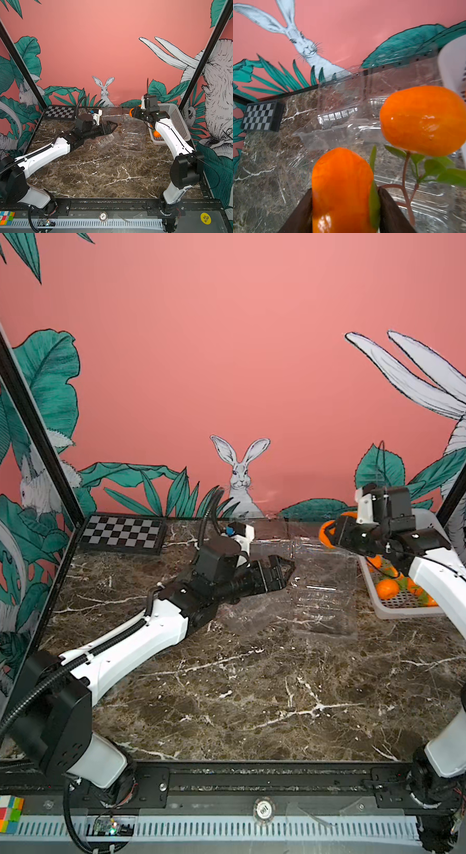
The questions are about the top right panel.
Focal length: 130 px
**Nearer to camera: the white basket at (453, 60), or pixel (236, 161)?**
The white basket at (453, 60).

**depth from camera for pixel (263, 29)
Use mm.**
About 339 mm.

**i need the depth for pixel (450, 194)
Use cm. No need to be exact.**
About 25 cm.

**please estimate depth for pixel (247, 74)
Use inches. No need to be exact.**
About 20 in.

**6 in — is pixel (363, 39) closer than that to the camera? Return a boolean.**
False

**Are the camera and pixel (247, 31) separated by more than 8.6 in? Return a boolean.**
True

